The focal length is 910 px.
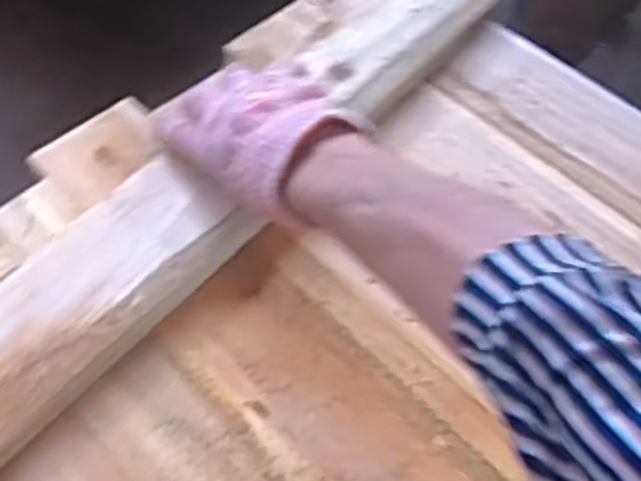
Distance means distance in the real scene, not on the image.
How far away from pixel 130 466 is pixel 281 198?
16.1 cm

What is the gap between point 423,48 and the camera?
63.3 cm

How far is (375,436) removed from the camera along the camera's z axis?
1.603ft

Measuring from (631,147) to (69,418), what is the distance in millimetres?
397

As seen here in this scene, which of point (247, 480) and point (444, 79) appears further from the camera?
point (444, 79)

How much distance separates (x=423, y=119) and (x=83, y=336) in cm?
27.4

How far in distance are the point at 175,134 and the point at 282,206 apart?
5.59 inches

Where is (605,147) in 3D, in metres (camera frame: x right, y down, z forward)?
(0.191, -0.063, 0.615)

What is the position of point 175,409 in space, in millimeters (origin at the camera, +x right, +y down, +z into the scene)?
(-79, 91, 496)

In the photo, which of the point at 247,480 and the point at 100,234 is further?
the point at 100,234

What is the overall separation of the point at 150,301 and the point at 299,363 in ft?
0.301

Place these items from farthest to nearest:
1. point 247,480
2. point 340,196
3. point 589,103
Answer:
1. point 589,103
2. point 247,480
3. point 340,196

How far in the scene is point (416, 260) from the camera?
14.52 inches

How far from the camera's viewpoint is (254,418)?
494 millimetres

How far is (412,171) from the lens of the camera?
1.364 feet

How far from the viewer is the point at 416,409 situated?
0.500 m

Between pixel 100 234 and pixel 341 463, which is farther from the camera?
pixel 100 234

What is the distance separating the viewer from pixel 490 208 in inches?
14.52

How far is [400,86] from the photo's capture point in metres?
0.627

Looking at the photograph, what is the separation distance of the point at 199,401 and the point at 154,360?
0.036 metres

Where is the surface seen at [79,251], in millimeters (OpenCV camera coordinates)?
(-143, 7, 535)

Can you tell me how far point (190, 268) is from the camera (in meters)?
0.529

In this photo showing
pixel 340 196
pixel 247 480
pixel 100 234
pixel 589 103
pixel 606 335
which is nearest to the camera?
pixel 606 335
